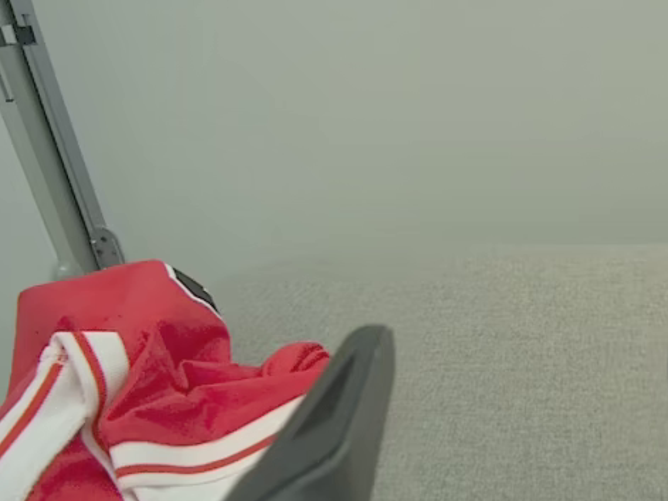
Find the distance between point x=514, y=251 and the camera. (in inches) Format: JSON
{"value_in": 18.8}
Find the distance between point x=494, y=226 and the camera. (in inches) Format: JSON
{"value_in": 33.6}
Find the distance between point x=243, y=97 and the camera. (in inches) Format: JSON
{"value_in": 34.8}
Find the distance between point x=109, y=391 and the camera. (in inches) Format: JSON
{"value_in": 10.9}
